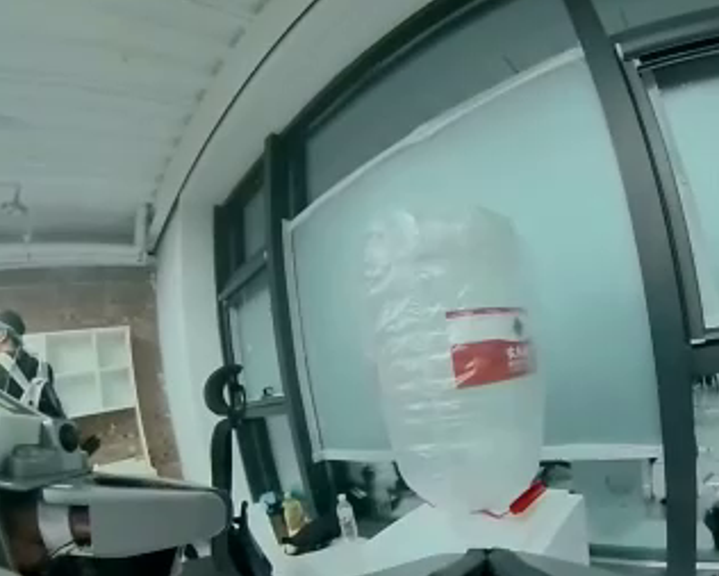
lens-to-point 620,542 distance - 2 feet.
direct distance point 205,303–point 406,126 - 6 feet.
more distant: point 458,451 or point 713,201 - Point 713,201.
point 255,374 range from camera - 7 feet.
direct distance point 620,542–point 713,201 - 3 feet.
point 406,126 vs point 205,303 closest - Point 406,126.
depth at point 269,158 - 7 feet.
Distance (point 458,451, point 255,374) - 7 feet.
